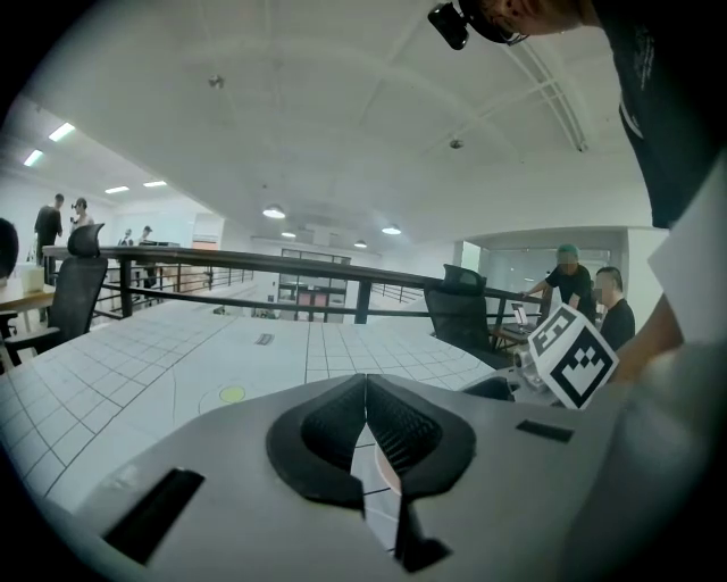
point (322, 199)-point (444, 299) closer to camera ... Point (444, 299).
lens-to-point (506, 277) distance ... 4.04 meters.
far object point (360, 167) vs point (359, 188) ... Point (359, 188).
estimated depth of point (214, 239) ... 3.70 meters.
